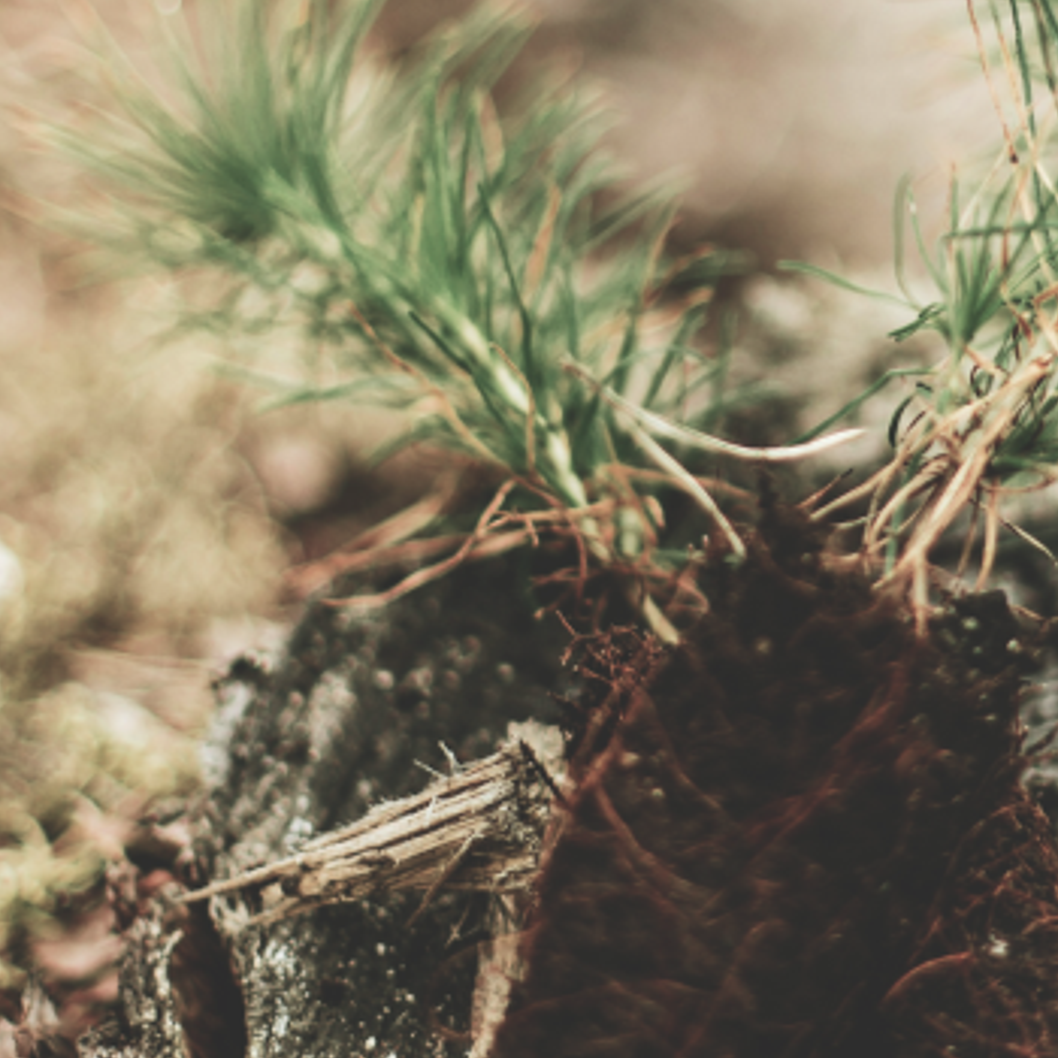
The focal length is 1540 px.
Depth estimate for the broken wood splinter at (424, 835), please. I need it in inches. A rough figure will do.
5 in
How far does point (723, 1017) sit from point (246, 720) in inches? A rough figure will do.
3 in
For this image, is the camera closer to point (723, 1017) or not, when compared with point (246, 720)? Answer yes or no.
Yes
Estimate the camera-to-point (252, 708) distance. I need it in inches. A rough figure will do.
7 in
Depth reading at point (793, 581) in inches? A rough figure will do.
5 in
